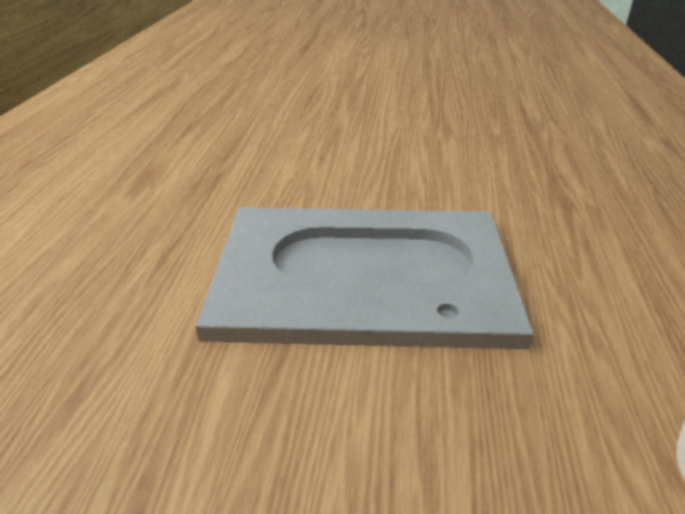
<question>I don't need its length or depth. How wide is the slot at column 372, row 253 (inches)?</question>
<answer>2.0 inches</answer>
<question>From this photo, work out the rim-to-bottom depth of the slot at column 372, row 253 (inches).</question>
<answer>0.3 inches</answer>
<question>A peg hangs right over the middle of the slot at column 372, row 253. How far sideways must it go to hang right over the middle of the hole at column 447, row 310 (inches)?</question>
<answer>2.2 inches</answer>
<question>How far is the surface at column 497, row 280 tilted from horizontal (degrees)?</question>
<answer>0 deg</answer>
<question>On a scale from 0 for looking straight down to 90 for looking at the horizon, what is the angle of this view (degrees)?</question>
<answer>54 deg</answer>
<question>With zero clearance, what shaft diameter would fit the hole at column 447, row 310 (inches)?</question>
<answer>0.4 inches</answer>
